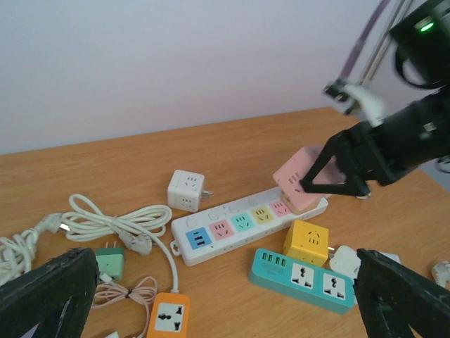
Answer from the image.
To crop this photo so the white power strip seen at (207, 234) is cut out but the yellow cube seen at (306, 239) stays in, which side should be trimmed: left or right?
left
If the photo is cropped starting at the lower edge, would the teal power strip seen at (319, 286) be removed before the white power strip seen at (207, 234)?
yes
Suppose the image is rotated so its right edge becomes the top edge. Would the yellow cube seen at (306, 239) be above or below the white power strip seen at (207, 234)?
above
